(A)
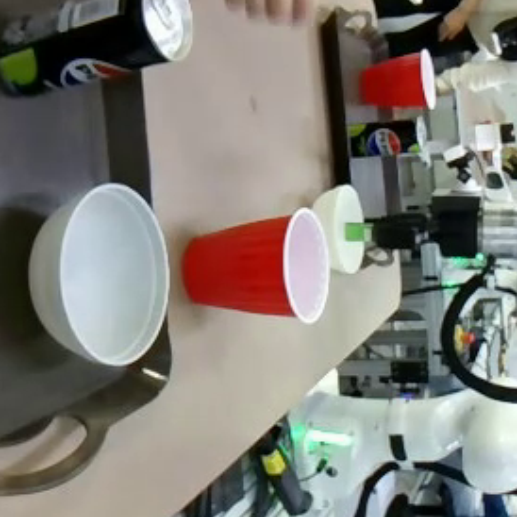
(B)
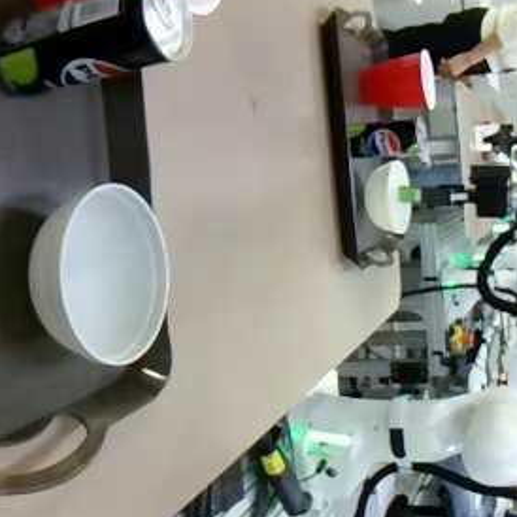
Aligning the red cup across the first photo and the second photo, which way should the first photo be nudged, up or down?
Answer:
up
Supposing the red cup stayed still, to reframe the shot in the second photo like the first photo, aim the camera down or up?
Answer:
up
